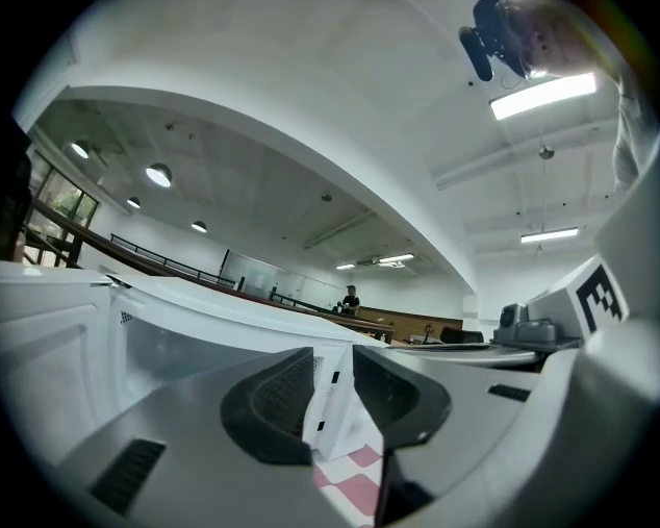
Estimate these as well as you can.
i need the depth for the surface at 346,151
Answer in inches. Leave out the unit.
51.0
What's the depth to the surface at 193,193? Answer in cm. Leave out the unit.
396.4
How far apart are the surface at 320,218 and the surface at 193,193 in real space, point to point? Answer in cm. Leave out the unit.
433.2
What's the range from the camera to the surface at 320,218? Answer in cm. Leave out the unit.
428.1
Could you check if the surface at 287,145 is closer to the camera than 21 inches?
No
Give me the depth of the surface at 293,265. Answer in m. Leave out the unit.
5.861
